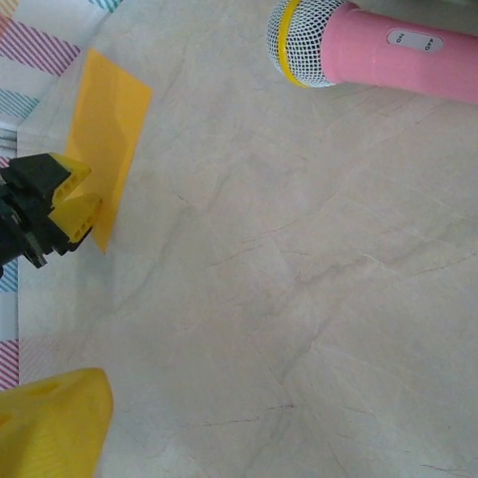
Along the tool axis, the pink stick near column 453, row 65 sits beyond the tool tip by 4.5 in.
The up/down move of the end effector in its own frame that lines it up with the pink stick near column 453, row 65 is 2.6 in up.
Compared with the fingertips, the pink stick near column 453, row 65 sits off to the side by 2.7 in right.
